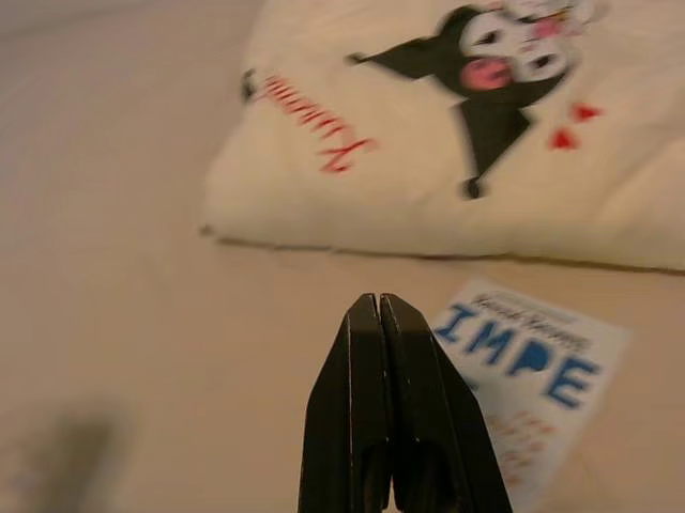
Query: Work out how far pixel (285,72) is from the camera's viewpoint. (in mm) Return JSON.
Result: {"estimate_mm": 455}
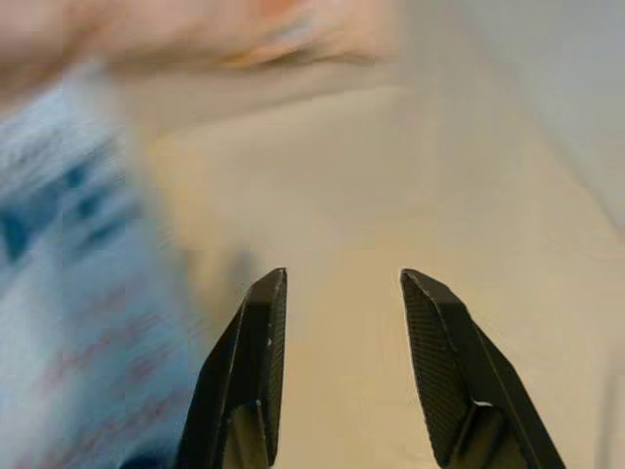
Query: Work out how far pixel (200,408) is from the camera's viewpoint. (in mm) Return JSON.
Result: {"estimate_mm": 68}
